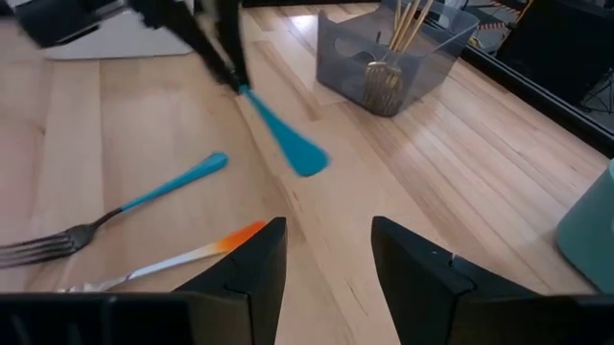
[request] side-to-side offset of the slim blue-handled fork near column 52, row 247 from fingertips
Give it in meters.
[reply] left by 0.185
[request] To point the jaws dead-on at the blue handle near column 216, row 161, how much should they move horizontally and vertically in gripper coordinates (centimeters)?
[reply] left by 9.1 / down by 3.3
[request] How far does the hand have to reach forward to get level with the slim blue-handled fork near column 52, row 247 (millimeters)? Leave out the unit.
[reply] 84
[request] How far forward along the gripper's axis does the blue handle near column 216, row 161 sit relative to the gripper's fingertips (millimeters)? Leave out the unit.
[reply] 173
